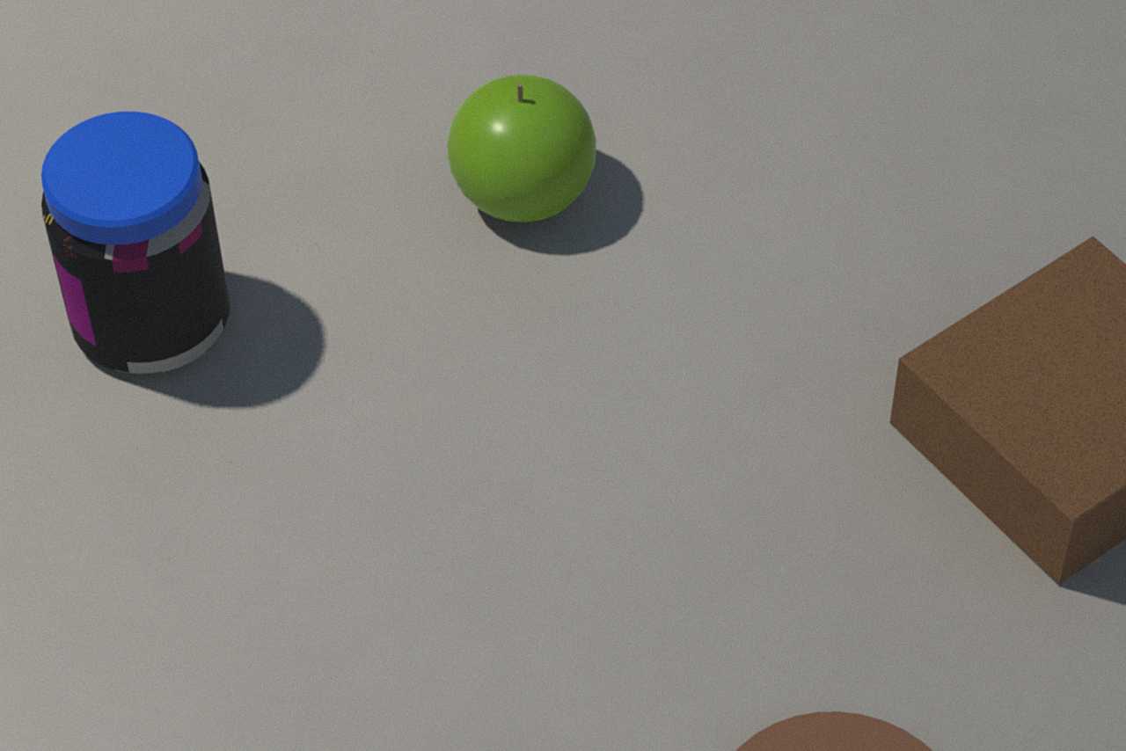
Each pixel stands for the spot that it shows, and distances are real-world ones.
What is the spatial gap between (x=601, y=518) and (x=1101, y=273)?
241 mm

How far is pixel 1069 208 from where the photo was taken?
4.076 feet

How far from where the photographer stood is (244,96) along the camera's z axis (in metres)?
1.292

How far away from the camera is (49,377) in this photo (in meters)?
1.188

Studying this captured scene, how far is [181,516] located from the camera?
1141mm

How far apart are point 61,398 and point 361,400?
0.434ft

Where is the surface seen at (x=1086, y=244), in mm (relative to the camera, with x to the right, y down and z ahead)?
(228, -57, 1167)

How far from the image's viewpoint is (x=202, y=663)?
1.096 meters

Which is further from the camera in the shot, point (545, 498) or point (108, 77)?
point (108, 77)

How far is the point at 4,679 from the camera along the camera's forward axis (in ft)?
3.583

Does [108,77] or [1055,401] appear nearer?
[1055,401]

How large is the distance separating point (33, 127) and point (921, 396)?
44.8cm

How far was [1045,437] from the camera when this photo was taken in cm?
110.3

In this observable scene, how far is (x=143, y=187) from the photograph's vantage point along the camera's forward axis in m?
1.118

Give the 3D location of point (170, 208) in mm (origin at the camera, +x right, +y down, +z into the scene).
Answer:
(-163, -69, 1113)

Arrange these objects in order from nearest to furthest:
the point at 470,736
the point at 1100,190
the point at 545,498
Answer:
the point at 470,736
the point at 545,498
the point at 1100,190

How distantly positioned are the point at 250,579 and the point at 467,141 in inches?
8.85
